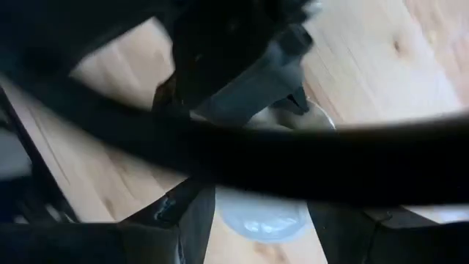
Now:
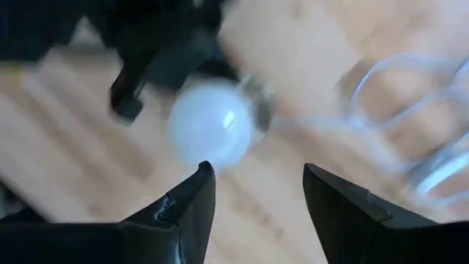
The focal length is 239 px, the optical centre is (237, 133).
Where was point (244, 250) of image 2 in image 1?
out of view
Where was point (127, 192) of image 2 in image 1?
[147, 192]
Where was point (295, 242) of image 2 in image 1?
out of view
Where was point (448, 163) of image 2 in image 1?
out of view
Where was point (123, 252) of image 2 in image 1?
on the gripper
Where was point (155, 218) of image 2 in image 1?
on the gripper
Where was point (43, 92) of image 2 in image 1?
[89, 64]
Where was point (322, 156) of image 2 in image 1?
hidden
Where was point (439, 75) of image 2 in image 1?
out of view
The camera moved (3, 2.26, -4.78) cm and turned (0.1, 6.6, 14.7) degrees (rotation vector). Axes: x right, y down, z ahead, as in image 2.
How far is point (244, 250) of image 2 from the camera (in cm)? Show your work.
In image 1: out of view, so can't triangulate
Depth ≈ 32.8 cm
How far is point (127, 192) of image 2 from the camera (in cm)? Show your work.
In image 1: (147, 192)
Lens distortion: small
Corrected for the turn = (147, 192) rotated by (-0.1, -6.6, -14.7) degrees = (134, 221)
Parallax in y = 221 - 192 = 29 px
Pixels from centre = 221 - 133 = 88 px
Depth = (focal length · move down - pixels from centre · move ahead) / parallax = (239 · 2.26 - 88 · (-4.78)) / 29 = (540.14 - (-420.64)) / 29 = 960.78 / 29 = 33.1 cm
